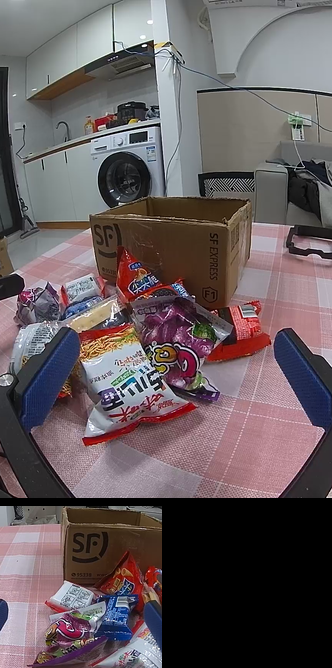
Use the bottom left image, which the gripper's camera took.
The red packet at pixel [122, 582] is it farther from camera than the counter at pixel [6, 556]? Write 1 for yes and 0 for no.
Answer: 0
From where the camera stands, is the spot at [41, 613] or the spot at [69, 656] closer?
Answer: the spot at [69, 656]
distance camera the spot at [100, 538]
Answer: 10.6 inches
